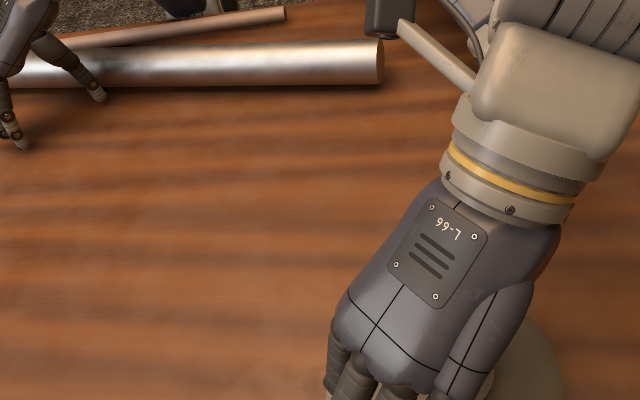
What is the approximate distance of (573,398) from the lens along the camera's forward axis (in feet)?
1.17

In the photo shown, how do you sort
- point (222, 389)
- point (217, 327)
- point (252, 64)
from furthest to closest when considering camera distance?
point (252, 64)
point (217, 327)
point (222, 389)

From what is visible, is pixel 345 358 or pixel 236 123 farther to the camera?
pixel 236 123

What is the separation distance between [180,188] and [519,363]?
35.6 cm

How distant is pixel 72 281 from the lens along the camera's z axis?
1.650ft

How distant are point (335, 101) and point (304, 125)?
1.82 inches

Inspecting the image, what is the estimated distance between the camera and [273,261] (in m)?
0.47

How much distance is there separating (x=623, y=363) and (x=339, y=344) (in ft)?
0.71

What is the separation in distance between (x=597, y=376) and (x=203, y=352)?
11.18 inches

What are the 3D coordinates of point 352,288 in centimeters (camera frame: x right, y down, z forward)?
(1.6, 4.3, 26.7)

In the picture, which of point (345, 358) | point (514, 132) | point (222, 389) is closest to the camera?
point (514, 132)

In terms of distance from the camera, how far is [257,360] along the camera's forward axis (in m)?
0.42

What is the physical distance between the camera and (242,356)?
42.1 cm

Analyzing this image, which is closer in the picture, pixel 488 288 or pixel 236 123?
pixel 488 288

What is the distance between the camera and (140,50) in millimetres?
649

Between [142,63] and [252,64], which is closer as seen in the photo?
[252,64]

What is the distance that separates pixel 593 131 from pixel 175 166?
45.3 centimetres

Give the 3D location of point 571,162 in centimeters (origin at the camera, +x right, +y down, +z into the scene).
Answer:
(9.5, -1.4, 20.6)

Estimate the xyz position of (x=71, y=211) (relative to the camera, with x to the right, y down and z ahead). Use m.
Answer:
(-0.257, 0.012, 0.564)

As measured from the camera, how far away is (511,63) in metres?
0.21

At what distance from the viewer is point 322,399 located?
0.39 m

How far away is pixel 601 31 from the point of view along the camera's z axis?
7.72 inches

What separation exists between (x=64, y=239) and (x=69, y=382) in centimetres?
15.8
